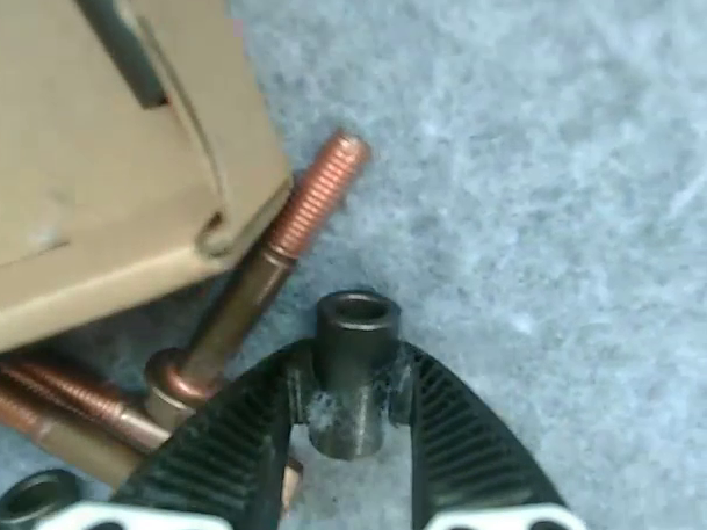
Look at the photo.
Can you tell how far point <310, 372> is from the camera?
About 0.111m
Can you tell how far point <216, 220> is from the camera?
About 0.067m
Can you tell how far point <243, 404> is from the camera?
About 0.100m
